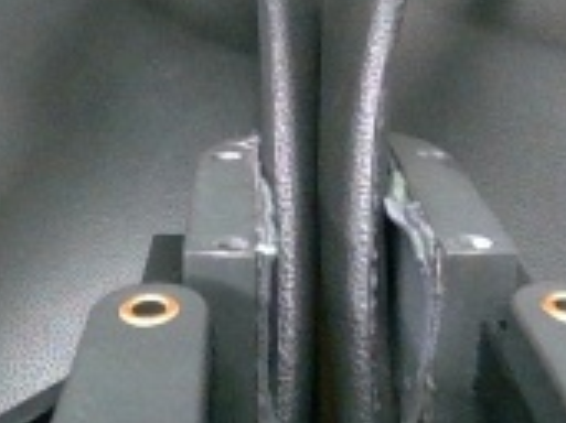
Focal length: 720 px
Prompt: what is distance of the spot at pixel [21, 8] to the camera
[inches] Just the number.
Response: 7.2

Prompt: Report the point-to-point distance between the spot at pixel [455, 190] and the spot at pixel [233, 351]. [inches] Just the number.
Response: 1.3

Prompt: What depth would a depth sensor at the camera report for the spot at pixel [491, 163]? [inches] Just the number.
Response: 5.5

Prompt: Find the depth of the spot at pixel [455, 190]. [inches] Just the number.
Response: 3.5

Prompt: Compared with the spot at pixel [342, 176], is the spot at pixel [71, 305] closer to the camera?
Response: nope

